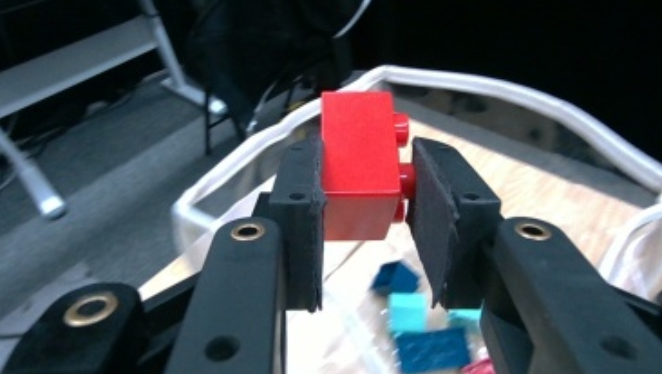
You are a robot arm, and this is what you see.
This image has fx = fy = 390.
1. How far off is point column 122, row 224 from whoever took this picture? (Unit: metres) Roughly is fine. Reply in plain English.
The estimated depth of point column 122, row 224 from the camera is 1.44 metres.
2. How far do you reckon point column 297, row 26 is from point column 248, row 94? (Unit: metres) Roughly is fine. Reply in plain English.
In the real scene, point column 297, row 26 and point column 248, row 94 are separated by 0.23 metres, point to point.
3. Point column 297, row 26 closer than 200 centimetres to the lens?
yes
